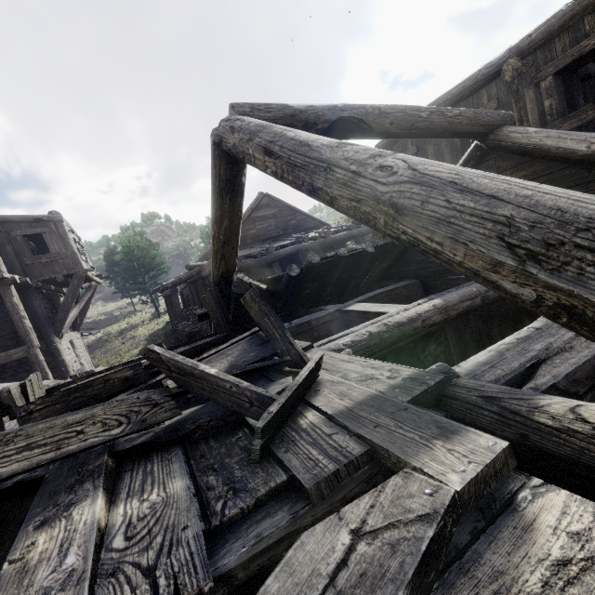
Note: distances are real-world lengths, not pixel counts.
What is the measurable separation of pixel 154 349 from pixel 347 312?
425 cm

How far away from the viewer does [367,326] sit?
4.21 meters

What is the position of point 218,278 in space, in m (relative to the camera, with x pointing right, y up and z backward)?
(-1.49, 0.36, -5.62)

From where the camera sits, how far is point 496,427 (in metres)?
1.62

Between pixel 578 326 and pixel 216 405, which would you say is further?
pixel 216 405

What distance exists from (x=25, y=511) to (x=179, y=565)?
4.36 feet

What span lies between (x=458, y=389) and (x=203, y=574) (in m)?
1.66

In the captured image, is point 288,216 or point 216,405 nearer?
point 216,405

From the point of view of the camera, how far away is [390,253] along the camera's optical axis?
7.80 m

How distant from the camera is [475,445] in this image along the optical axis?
4.18ft

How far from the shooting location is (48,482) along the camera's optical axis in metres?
1.78

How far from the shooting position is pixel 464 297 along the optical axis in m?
4.61

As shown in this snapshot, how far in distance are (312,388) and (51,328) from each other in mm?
16072

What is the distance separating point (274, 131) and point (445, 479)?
265cm

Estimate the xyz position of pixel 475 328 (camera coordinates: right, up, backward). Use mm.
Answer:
(3880, -679, -6484)

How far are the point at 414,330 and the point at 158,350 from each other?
3294 mm

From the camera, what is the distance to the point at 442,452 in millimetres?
1277

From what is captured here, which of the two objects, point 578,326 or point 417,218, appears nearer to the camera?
point 578,326

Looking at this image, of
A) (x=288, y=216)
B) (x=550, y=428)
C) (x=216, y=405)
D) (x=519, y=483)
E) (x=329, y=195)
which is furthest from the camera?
(x=288, y=216)

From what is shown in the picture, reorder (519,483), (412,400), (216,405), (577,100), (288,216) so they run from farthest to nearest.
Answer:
(288,216), (577,100), (216,405), (412,400), (519,483)

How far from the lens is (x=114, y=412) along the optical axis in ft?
5.82

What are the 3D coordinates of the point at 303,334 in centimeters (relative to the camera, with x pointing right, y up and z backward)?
(12, -71, -573)

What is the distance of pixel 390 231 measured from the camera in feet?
5.14
